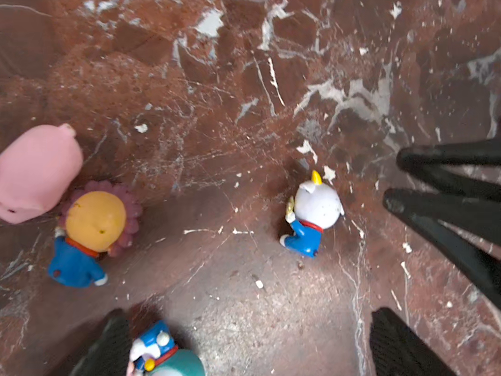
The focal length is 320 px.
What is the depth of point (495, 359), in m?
0.249
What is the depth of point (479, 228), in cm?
13.1
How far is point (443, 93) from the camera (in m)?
0.266
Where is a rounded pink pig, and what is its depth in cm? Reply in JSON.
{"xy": [29, 176], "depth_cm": 14.4}
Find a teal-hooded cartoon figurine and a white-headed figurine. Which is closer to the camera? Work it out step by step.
Teal-hooded cartoon figurine: at (170, 373), depth ≈ 15.3 cm
White-headed figurine: at (316, 209), depth ≈ 18.8 cm
Compare the depths: 15.3 < 18.8
Closer: teal-hooded cartoon figurine
